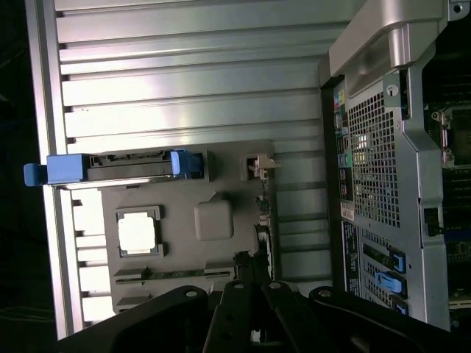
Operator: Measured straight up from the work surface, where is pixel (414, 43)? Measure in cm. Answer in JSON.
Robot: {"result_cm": 16.3}
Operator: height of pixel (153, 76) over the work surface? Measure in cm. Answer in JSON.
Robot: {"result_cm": 0.0}
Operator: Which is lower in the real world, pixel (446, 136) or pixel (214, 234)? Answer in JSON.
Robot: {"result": "pixel (446, 136)"}
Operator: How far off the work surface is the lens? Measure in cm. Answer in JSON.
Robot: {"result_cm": 36.7}
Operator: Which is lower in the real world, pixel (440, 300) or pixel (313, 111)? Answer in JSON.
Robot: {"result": "pixel (313, 111)"}
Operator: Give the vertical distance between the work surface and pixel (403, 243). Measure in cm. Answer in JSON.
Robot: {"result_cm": 14.4}
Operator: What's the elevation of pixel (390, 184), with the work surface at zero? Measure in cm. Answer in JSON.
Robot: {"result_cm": 12.9}
